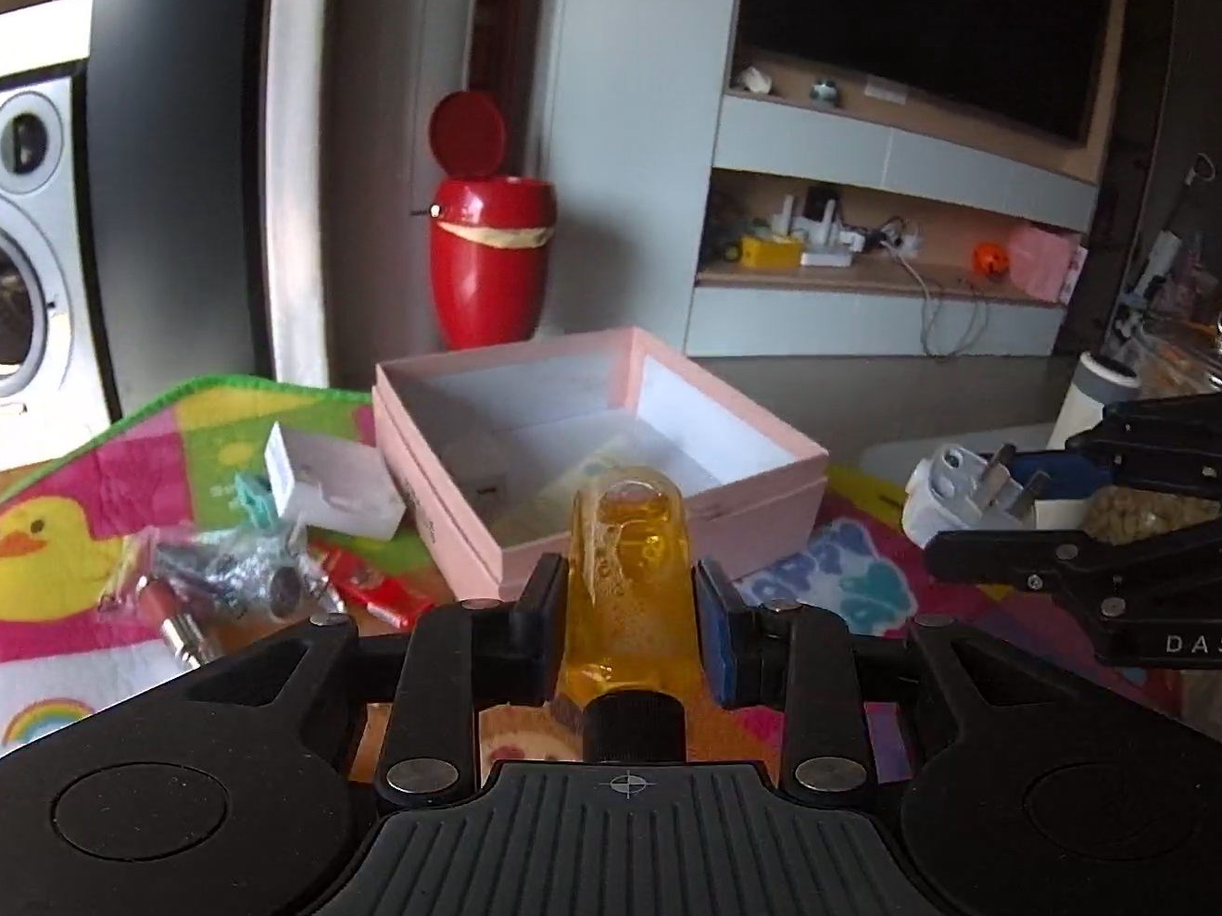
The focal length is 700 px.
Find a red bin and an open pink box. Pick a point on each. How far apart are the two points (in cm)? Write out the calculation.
Red bin: pixel (489, 259), depth: about 125.4 cm
Open pink box: pixel (623, 435), depth: about 49.4 cm
Gap across the image: about 38.7 cm
Depth gap = 125.4 - 49.4 = 76.0 cm
Straight-line distance = sqrt(gap across the image^2 + depth gap^2) = sqrt(38.7^2 + 76.0^2) = 85.3 cm
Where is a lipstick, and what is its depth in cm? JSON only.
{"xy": [170, 616], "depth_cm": 26.2}
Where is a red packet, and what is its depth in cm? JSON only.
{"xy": [373, 593], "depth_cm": 31.6}
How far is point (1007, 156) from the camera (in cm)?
204.8
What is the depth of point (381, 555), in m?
0.352
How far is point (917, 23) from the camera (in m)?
1.796
